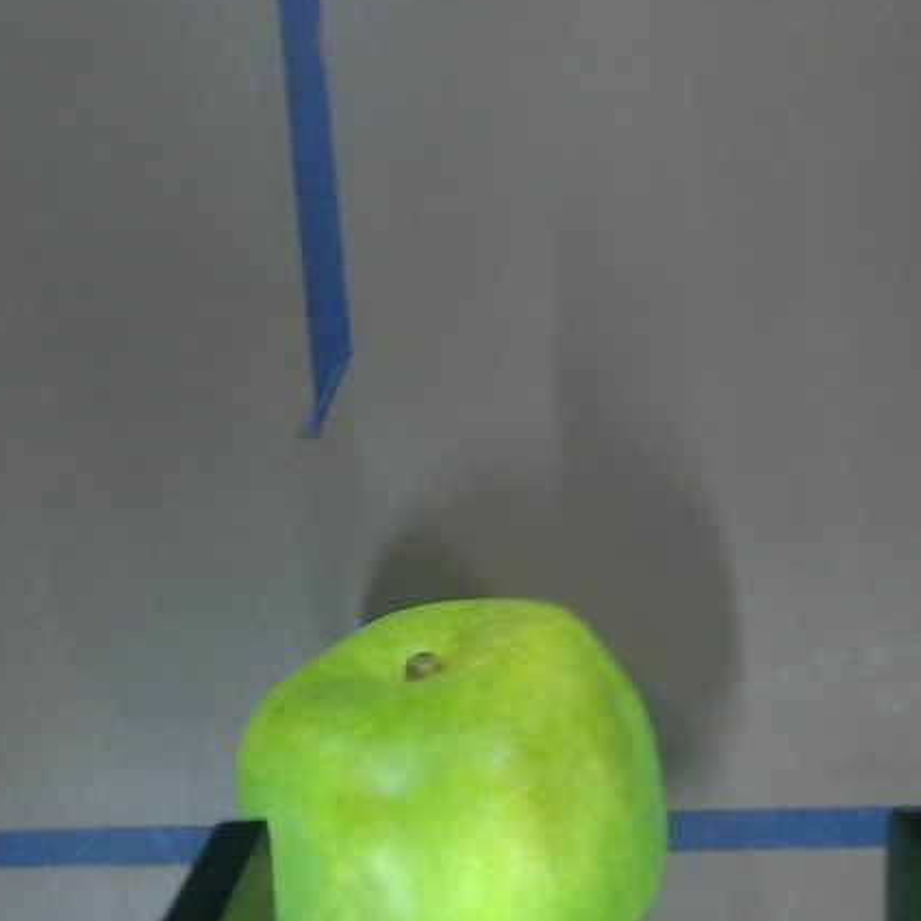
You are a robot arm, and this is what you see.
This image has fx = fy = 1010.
[INFO] hand lateral shift for the green apple (mm; positive means right): -20
[INFO] fingertips to the green apple along approach axis (mm): 18
